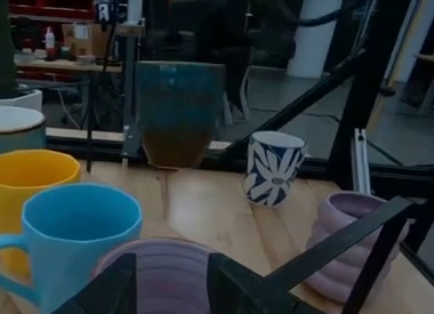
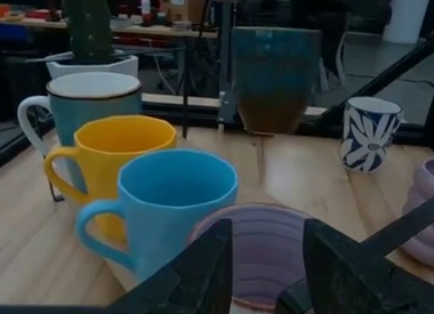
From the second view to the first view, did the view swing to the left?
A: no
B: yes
A: no
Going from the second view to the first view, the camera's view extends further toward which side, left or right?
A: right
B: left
A: right
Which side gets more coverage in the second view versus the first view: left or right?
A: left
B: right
A: left
